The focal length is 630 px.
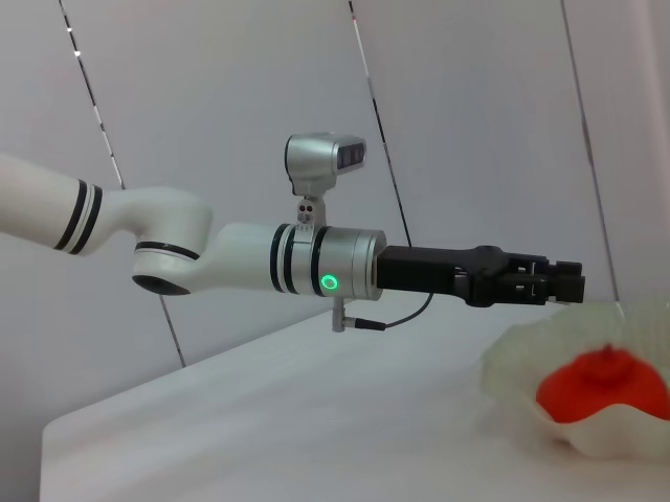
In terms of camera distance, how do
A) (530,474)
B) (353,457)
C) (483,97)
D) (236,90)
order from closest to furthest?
1. (530,474)
2. (353,457)
3. (483,97)
4. (236,90)

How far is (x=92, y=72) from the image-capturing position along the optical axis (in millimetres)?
827

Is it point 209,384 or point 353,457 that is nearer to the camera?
point 353,457

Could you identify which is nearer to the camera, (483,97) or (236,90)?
(483,97)

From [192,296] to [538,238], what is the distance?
1.588 feet

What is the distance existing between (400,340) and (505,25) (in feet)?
1.261

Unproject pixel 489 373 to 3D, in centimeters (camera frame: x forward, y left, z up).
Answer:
(53.0, -12.3, -10.1)

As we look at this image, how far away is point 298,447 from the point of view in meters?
0.588

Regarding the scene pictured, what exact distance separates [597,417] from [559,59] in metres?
0.375

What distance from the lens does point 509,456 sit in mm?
483

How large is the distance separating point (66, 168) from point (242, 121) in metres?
0.243

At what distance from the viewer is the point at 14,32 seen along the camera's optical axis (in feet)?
2.586

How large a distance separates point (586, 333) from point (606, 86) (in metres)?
0.233

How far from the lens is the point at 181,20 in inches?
33.97

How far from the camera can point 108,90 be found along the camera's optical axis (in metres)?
0.837

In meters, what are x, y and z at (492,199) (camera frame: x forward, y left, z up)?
(0.822, -0.195, 0.069)

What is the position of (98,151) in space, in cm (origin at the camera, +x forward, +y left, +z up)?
(84.3, 32.1, 13.4)

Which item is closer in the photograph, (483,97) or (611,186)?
(611,186)

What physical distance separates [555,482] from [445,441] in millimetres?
109

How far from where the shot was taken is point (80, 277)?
84.9 cm

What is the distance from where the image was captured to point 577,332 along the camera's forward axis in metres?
0.560

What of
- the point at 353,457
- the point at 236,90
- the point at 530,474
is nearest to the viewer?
the point at 530,474

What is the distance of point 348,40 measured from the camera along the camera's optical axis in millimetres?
963
